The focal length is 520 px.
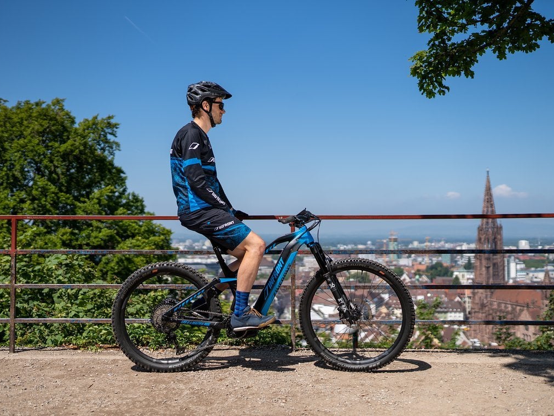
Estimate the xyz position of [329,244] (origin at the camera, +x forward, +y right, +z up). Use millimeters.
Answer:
(5476, 555, -384)

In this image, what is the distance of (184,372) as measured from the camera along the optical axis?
4.25 m

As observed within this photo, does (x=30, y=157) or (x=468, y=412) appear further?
(x=30, y=157)

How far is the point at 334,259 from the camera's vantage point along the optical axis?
14.5 feet

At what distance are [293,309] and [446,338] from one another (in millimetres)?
5962

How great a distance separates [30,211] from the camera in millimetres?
29398

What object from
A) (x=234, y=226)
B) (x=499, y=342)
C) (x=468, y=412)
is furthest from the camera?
(x=499, y=342)

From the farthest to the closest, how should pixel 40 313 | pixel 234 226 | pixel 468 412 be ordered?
pixel 40 313 → pixel 234 226 → pixel 468 412

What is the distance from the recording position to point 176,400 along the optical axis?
356cm

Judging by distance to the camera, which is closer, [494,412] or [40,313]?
[494,412]

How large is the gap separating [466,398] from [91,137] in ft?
111

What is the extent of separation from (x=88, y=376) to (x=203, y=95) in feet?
7.92

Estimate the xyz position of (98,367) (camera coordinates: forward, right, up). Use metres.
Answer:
(4.36, -1.50, -1.34)

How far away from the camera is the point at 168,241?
106ft

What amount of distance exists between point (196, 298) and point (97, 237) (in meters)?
26.6

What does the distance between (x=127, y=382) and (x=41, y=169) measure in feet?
104

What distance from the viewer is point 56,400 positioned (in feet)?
11.7

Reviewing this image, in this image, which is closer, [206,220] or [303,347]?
[206,220]

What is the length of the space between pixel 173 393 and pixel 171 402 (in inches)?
7.3

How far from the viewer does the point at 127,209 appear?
1279 inches

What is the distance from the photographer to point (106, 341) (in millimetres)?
5141

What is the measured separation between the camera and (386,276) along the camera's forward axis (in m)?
4.28

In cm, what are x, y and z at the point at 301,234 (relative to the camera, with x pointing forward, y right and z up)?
(429, 20, -22)
